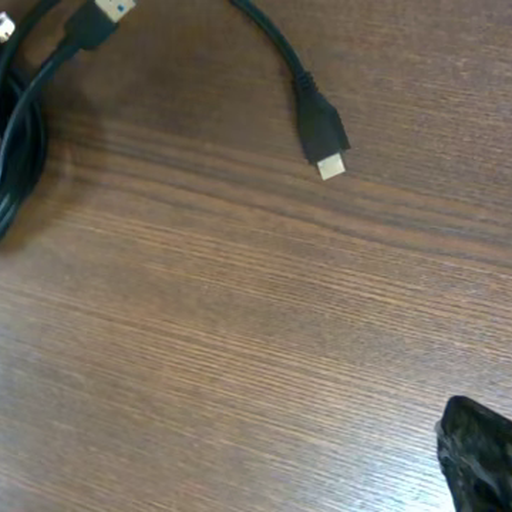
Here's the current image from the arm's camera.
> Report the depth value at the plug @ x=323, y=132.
220 mm
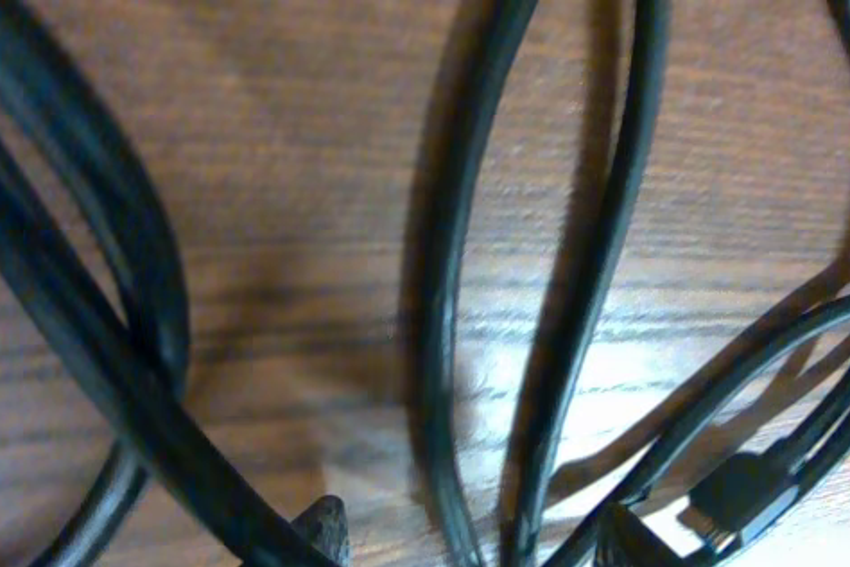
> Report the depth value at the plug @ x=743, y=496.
132 mm
